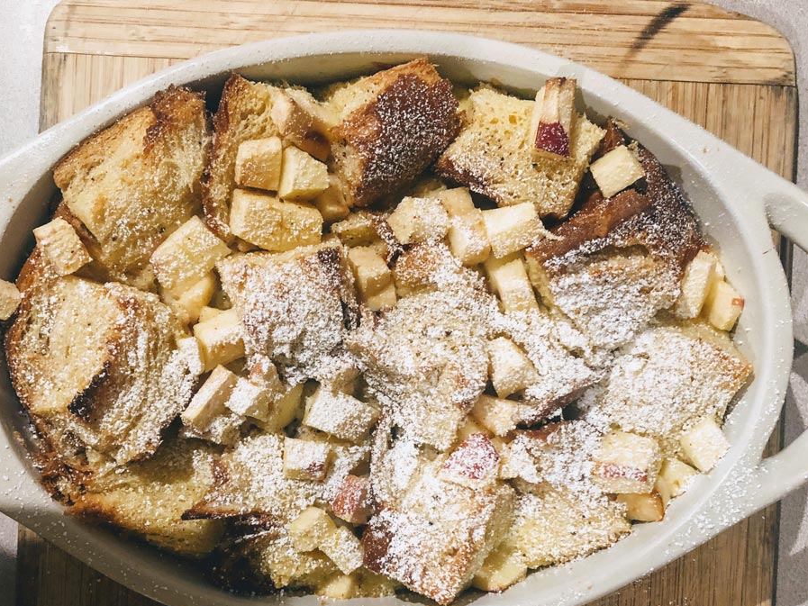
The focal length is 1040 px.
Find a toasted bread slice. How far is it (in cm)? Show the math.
Location: (139, 180)
Opposite edges: (95, 260), (186, 90)
Span in the image = sqrt((186 - 95)^2 + (260 - 90)^2) = 193 px
Actual span: about 6.8 cm
Depth = focal length * actual span / span in the image = 1040 * 6.8 / 193 = 36.6 cm
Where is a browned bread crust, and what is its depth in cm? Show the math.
Location: (391, 129)
Opposite edges: (344, 191), (436, 69)
Span in the image = sqrt((436 - 344)^2 + (191 - 69)^2) = 153 px
Actual span: about 5.4 cm
Depth = focal length * actual span / span in the image = 1040 * 5.4 / 153 = 36.7 cm
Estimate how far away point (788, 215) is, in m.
0.369
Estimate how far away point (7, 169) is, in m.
0.359
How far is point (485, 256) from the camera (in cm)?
37.4
